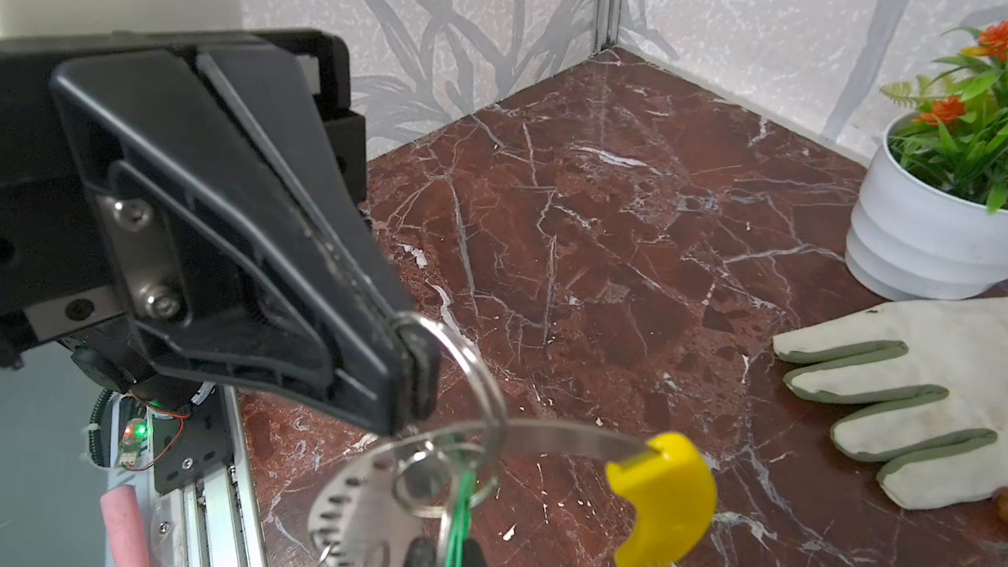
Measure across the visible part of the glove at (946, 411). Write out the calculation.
Physical size: about 15.0 cm
Edges: (938, 301), (953, 502)
Size in the image = sqrt((953 - 938)^2 + (502 - 301)^2) = 202 px
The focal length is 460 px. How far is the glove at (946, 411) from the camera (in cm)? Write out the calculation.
Distance from the camera = focal length * physical size / size in the image = 460 * 15.0 / 202 = 34.2 cm
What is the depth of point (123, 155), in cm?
8.3
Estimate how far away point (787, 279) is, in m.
0.434
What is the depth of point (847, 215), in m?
0.466
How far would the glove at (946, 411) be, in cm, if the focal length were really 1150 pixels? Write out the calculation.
Distance from the camera = focal length * physical size / size in the image = 1150 * 15.0 / 202 = 85.4 cm
